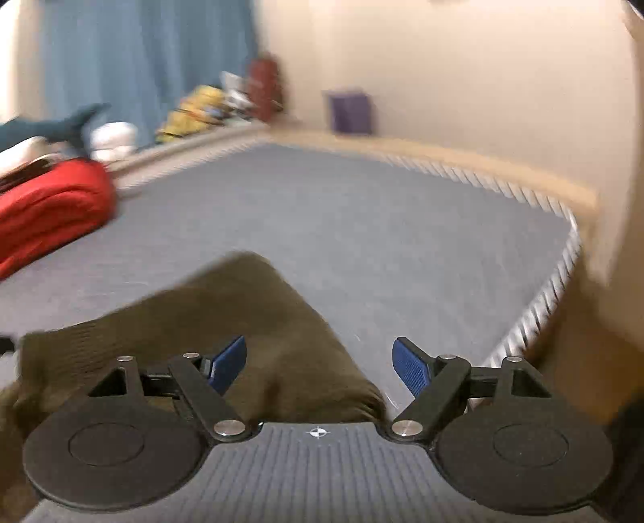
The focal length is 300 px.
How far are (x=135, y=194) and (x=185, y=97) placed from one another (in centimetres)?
103.3

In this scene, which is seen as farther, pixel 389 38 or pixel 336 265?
pixel 389 38

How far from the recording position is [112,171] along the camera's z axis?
117.0cm

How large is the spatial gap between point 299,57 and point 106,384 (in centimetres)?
179.7

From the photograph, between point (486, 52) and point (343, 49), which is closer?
point (486, 52)

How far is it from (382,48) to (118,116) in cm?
176.1

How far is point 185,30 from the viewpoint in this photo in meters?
1.484

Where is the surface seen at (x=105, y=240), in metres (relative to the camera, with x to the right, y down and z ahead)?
(-0.644, -0.094, 0.728)

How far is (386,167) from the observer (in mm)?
856

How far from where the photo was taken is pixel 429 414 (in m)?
0.063

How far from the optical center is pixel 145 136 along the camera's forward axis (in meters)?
1.706

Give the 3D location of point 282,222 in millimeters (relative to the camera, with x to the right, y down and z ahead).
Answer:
(-81, -101, 609)

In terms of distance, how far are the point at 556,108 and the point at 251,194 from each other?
39.02 inches

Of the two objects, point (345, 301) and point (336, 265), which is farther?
point (336, 265)

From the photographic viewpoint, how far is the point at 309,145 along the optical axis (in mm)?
1294

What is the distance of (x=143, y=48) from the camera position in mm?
1402

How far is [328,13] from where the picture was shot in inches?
48.20

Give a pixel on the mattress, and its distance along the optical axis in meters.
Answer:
(362, 225), 0.537 meters

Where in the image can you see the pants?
(225,318)
